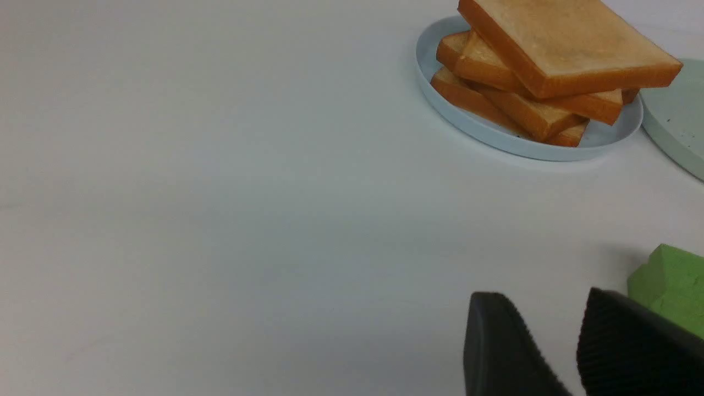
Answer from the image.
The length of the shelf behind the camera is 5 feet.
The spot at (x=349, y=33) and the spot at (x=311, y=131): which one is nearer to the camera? spot at (x=311, y=131)
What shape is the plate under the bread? The plate is round.
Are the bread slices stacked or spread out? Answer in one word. Stacked
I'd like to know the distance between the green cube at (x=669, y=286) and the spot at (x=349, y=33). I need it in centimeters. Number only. 31
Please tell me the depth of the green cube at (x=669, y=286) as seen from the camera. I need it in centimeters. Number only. 25
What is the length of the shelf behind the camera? The shelf is 5 feet long.
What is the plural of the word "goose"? It is "geese".
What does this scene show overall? A pale tabletop is mostly empty, with slices of toasted bread piled on a light plate near the top right. Part of another pale, rounded item and a green block show at the right edge. Two black gripper fingers reach in from the bottom.
